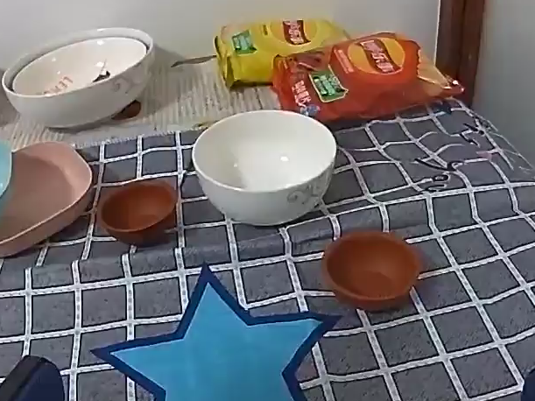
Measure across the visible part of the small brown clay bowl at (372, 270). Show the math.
True span ≈ 6.9 cm
Edge pixels: (328, 248), (411, 289)
Apparent span = √((411 - 328)² + (289 - 248)²) = 93 px
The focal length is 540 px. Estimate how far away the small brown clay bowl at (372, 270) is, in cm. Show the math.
Depth = focal length · true span / apparent span = 540 · 6.9 / 93 = 40.1 cm
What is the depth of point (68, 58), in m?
0.68
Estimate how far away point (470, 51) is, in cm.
77.9
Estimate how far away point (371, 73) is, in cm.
56.8
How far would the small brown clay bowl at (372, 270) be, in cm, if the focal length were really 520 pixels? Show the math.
Depth = focal length · true span / apparent span = 520 · 6.9 / 93 = 38.6 cm
